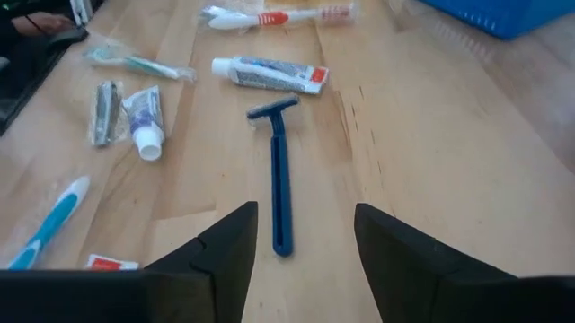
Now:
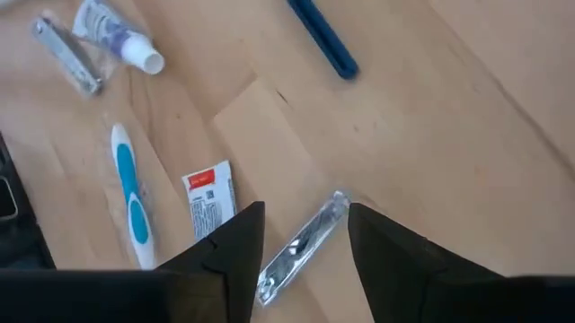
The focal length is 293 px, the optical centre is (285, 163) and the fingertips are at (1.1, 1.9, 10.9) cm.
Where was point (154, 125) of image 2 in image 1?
[112, 197]
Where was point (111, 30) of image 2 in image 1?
[142, 115]
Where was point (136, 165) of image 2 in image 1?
[68, 219]
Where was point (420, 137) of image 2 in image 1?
out of view
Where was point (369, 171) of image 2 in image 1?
out of view
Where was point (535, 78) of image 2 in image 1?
out of view
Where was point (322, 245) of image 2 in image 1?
out of view
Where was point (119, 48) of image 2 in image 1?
[135, 128]
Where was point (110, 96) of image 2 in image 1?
[104, 154]
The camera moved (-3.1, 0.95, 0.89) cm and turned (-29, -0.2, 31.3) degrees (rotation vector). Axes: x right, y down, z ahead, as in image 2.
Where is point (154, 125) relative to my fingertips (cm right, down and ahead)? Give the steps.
Match in image 1: (112, 197)
Lens distortion: small
Corrected for the turn = (112, 197) rotated by (29, 0.2, -31.3) degrees = (118, 139)
Parallax in x = 118 − 154 = -36 px
Pixels from centre = 118 − 285 = -167 px
Depth = (focal length × move right − pixels from centre × move ahead) / parallax = (293 × (-3.1) − (-167) × 0.89) / (-36) = (-908.3 − (-148.63)) / (-36) = -759.67 / (-36) = 21.1 cm
Right of the camera = (x − centre x) × depth / focal length = (154 − 285) × 21.1 / 293 = -9.4 cm
Down from the camera = (y − centre y) × depth / focal length = (125 − 163) × 21.1 / 293 = -2.7 cm
From the fingertips = (right, down, depth) − fingertips = (-9.4, -2.7, 21.1) − (1.1, 1.9, 10.9) = (-10.5, -4.6, 10.2) cm
Would closing now pinch that exact spot? no
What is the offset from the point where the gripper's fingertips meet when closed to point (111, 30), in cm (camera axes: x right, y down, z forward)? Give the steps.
Match in image 1: (142, 115)
Lens distortion: small
Corrected for the turn = (142, 115) rotated by (29, 0.2, -31.3) degrees = (73, 48)
Parallax in x = 73 − 111 = -38 px
Pixels from centre = 73 − 285 = -212 px
Depth = (focal length × move right − pixels from centre × move ahead) / parallax = (293 × (-3.1) − (-212) × 0.89) / (-38) = (-908.3 − (-188.68)) / (-38) = -719.62 / (-38) = 18.9 cm
Right of the camera = (x − centre x) × depth / focal length = (111 − 285) × 18.9 / 293 = -11.2 cm
Down from the camera = (y − centre y) × depth / focal length = (30 − 163) × 18.9 / 293 = -8.6 cm
From the fingertips = (right, down, depth) − fingertips = (-11.2, -8.6, 18.9) − (1.1, 1.9, 10.9) = (-12.3, -10.5, 8.0) cm
Would closing now pinch that exact spot? no
